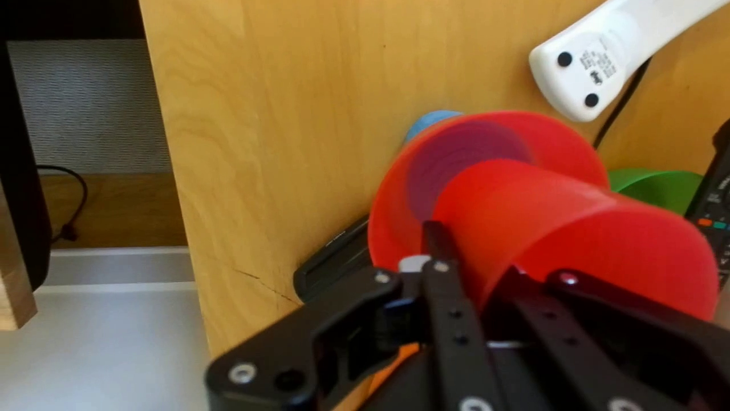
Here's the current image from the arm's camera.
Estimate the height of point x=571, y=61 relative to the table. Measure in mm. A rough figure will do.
39

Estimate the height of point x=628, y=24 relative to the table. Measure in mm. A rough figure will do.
31

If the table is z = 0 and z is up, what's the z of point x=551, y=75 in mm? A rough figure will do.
36

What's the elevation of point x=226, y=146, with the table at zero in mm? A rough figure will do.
0

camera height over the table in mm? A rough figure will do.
318

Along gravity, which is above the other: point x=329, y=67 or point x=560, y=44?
point x=560, y=44

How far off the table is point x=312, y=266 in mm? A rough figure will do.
17

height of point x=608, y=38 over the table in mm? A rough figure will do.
35

